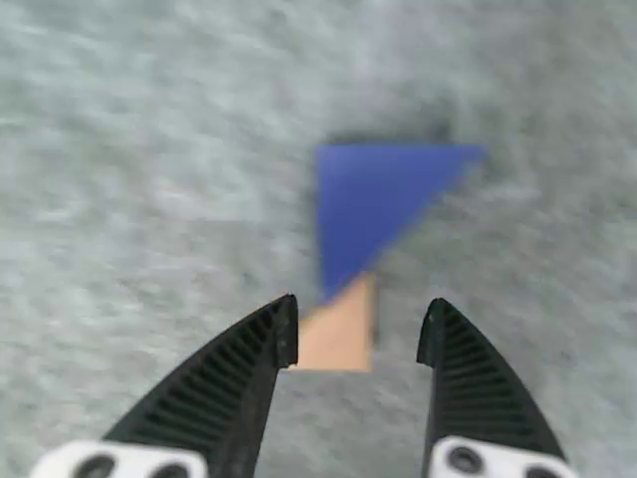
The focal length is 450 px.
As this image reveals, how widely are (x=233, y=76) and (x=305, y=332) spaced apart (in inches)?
3.18

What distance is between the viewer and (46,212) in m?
0.139

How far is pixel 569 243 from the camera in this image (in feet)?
0.484

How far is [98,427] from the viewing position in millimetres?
159

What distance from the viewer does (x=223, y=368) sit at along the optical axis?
9.7cm

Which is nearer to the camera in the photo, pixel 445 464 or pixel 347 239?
pixel 445 464

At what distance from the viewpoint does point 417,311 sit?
5.98 inches

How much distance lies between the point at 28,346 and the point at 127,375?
0.111ft

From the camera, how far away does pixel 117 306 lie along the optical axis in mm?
148

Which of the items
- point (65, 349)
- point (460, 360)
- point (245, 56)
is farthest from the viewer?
point (65, 349)

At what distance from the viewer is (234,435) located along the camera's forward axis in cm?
8.2

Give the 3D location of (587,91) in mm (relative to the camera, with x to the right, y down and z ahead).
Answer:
(78, -45, 135)

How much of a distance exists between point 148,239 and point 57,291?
1.38 inches

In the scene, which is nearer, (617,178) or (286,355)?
(286,355)

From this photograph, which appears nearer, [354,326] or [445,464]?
[445,464]

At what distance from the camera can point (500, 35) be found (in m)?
0.131

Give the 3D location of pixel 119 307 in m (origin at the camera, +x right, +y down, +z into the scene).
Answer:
(-0.069, 0.022, 0.148)

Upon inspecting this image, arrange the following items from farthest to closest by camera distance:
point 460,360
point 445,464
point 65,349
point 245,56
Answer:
point 65,349 > point 245,56 > point 460,360 > point 445,464

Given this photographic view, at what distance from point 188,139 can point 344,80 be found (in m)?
0.050

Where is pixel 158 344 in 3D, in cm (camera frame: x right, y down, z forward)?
(-5.7, 3.5, 15.2)

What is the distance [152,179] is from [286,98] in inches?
1.88

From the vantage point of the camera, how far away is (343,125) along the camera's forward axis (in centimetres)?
13.6
